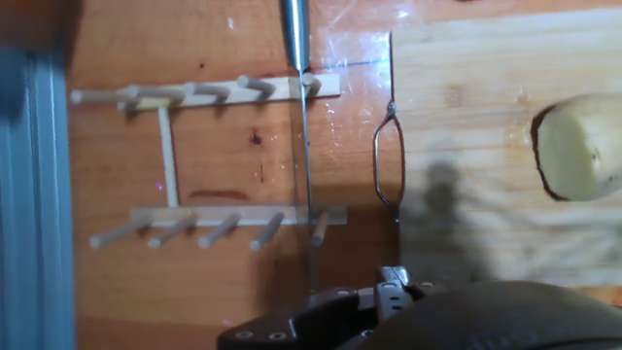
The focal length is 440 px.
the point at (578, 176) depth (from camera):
13.6in
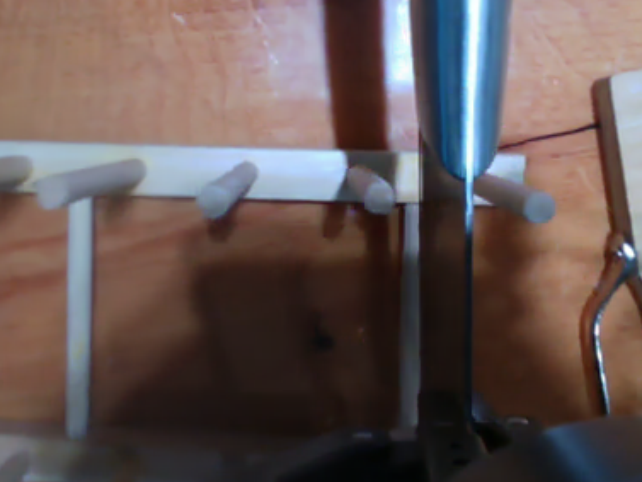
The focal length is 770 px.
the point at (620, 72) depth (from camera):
12.0in
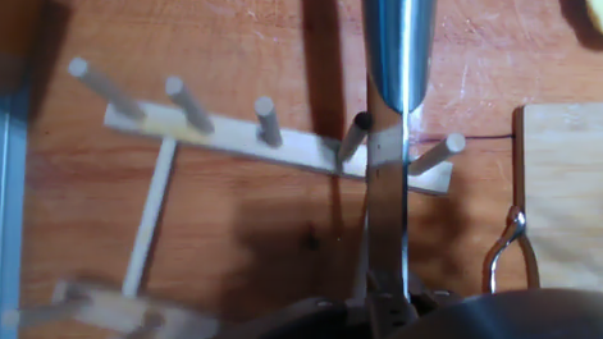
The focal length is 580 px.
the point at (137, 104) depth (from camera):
14.6in
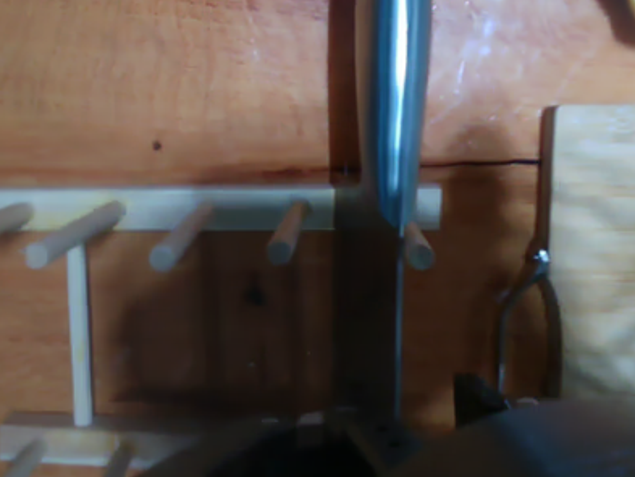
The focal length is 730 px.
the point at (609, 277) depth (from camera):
13.2in
